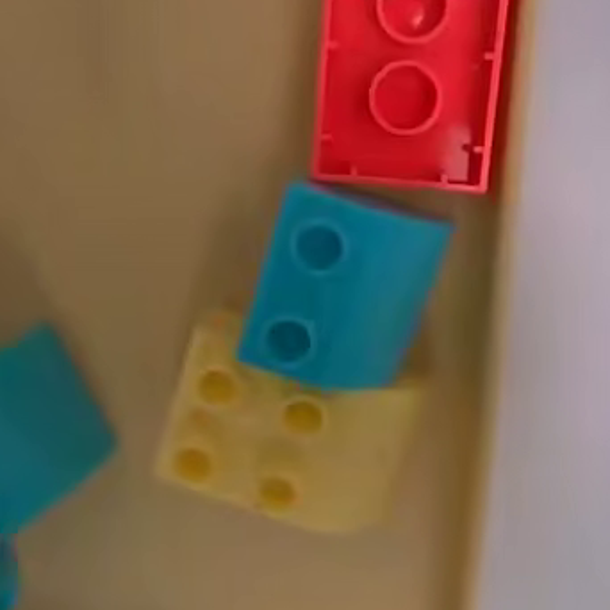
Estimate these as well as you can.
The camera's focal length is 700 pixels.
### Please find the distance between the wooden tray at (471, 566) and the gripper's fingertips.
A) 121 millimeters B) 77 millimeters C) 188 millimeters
B

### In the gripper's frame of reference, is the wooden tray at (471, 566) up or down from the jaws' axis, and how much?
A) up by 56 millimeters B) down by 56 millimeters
B

